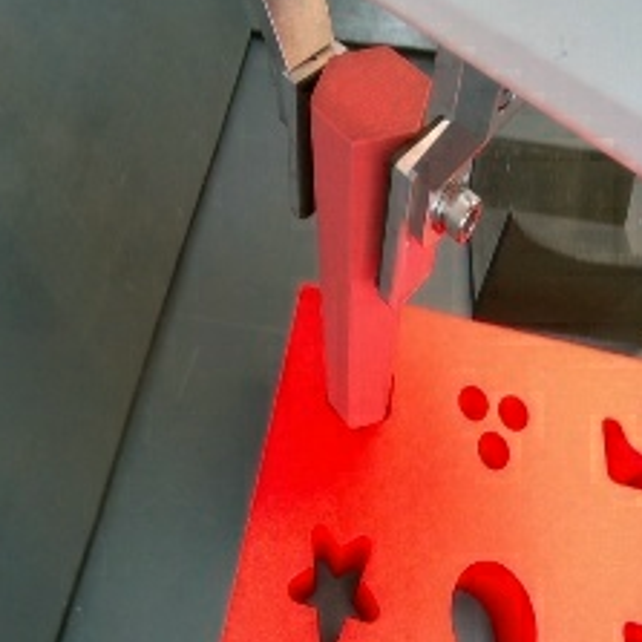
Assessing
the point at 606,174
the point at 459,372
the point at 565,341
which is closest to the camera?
the point at 459,372

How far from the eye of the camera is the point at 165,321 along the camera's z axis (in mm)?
304

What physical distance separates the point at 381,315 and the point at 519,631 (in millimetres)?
128

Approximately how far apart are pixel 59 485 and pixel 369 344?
0.17 meters

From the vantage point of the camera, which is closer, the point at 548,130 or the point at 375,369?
the point at 375,369

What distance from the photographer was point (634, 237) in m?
0.34

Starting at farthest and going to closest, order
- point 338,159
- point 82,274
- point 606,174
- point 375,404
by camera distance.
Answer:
1. point 606,174
2. point 82,274
3. point 375,404
4. point 338,159

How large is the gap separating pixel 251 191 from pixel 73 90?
129 mm

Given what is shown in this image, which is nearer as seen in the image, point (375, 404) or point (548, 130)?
point (375, 404)

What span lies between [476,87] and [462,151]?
0.01 meters

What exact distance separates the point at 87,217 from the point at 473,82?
9.76 inches

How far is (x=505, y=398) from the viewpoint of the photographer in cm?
22.7

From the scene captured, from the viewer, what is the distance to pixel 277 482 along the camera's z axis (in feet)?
0.68

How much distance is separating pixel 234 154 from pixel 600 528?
316 millimetres

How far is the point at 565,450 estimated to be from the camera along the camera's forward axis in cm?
21.4

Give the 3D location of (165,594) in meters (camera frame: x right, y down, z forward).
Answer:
(-0.080, 0.106, 0.232)

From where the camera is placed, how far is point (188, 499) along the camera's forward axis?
0.25 meters

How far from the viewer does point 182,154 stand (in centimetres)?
33.9

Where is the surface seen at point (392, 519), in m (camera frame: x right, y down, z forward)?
(0.032, 0.067, 0.200)

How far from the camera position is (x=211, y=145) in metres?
0.36

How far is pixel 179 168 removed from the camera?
334 mm

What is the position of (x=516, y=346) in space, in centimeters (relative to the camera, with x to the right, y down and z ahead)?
(10.5, 1.0, 23.9)

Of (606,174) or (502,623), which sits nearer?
(502,623)
